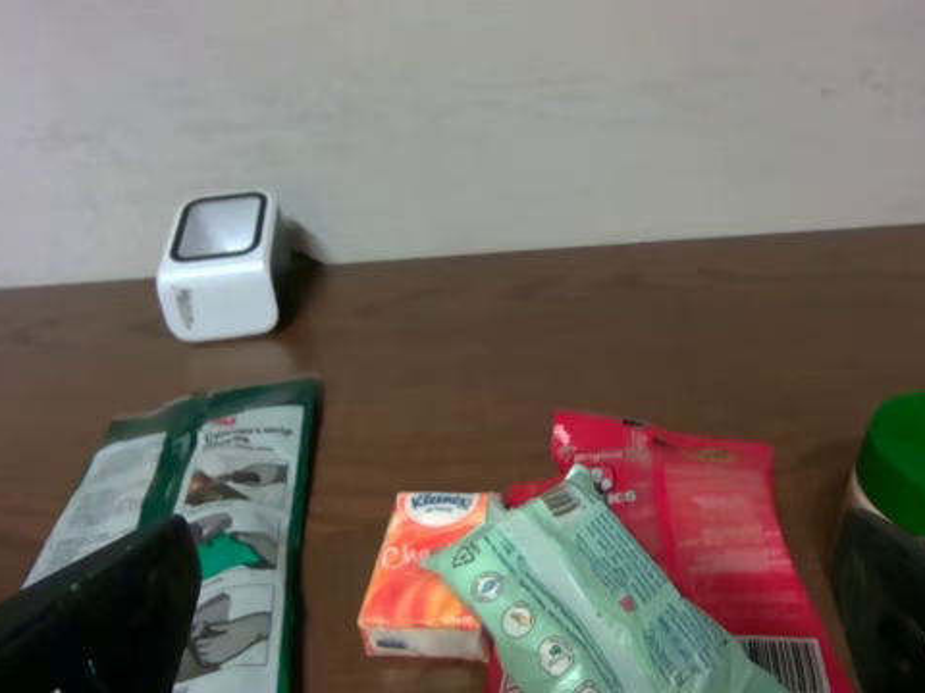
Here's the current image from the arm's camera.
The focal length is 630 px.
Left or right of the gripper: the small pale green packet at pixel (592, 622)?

The answer is right.

